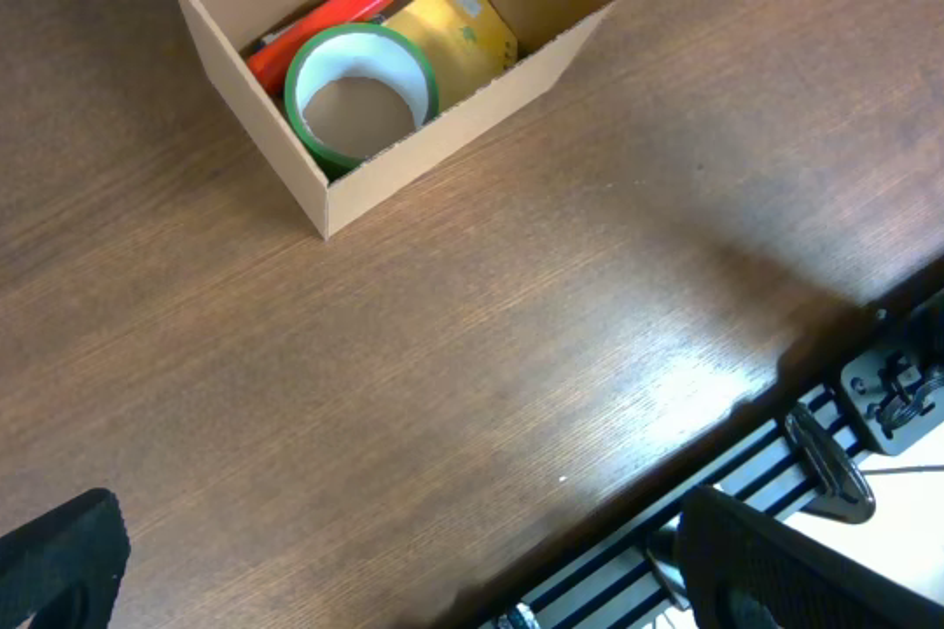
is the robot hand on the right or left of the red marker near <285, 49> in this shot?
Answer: Right.
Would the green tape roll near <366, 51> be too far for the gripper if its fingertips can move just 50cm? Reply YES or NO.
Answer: NO.
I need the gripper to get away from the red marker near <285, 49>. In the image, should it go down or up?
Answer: Down.
